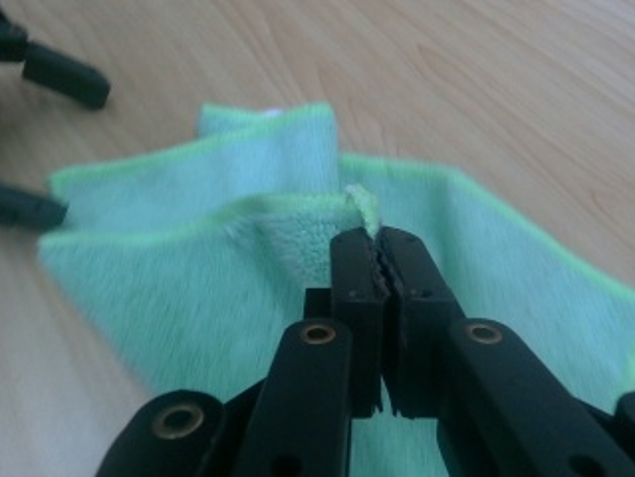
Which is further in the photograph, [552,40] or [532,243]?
[552,40]

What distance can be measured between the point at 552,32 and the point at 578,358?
0.186m

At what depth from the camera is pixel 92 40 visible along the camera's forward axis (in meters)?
0.283

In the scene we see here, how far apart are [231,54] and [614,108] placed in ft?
0.700

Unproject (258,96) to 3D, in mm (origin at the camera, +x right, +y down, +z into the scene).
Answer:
(-32, -79, 243)

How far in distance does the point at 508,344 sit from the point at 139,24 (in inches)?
11.99

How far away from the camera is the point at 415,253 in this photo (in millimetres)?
96

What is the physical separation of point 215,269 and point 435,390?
0.129 meters

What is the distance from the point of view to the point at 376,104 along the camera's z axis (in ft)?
0.755

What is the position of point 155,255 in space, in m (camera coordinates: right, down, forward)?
(-0.072, 0.007, 0.195)

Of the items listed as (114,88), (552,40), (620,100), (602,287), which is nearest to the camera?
(602,287)

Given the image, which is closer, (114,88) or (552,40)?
(552,40)

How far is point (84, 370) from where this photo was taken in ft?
0.600

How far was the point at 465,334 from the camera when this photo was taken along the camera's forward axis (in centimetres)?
7.0

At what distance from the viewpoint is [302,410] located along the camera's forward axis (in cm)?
5.6

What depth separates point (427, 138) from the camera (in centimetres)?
21.6

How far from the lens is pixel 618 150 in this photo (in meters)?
0.201

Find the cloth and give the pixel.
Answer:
[213, 229]
